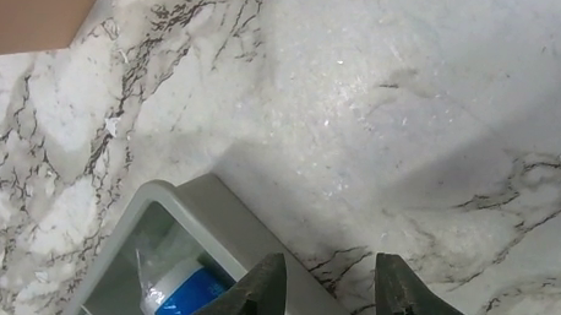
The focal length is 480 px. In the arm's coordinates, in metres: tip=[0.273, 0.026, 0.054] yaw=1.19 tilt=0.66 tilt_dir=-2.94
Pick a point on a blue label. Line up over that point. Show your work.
Blue label: pixel (201, 286)
Where the gripper would land: (374, 216)
Gap right in the picture ≈ -0.069 m
Gap up in the picture ≈ -0.034 m
Picture right, in the arm's axes = (cos(yaw), sin(yaw)) = (cos(1.19), sin(1.19)) = (0.372, 0.928)
Picture up, in the arm's axes = (-sin(yaw), cos(yaw)) = (-0.928, 0.372)
Move = gap right · picture right + gap up · picture up = -0.069 · (0.372, 0.928) + (-0.034) · (-0.928, 0.372) = (0.006, -0.077) m
Goal = tip + move = (0.273, 0.026) + (0.006, -0.077) = (0.279, -0.051) m
Distance to move = √(0.006² + (-0.077)²) = 0.077 m
Already lined up (within 0.02 m)? 0.077 ≥ 0.02, so no
